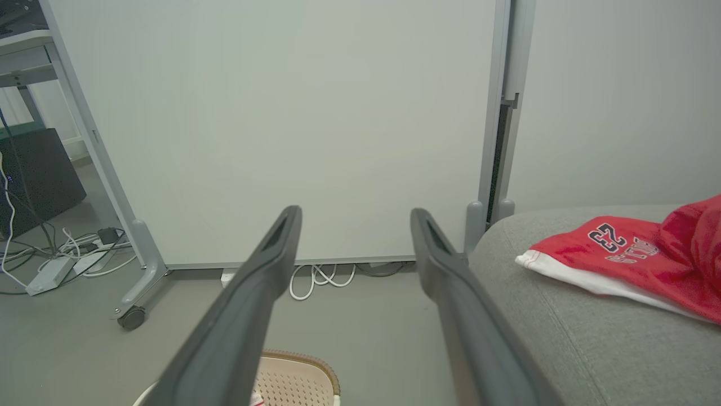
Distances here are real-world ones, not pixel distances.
| distance between the spot at pixel 340,196 and the spot at pixel 482,102 | 39.8 cm |
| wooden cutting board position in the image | Not in this picture |
| seat (x, y) | 562,333 |
| depth reading for the spot at pixel 537,223 | 40.9 cm |
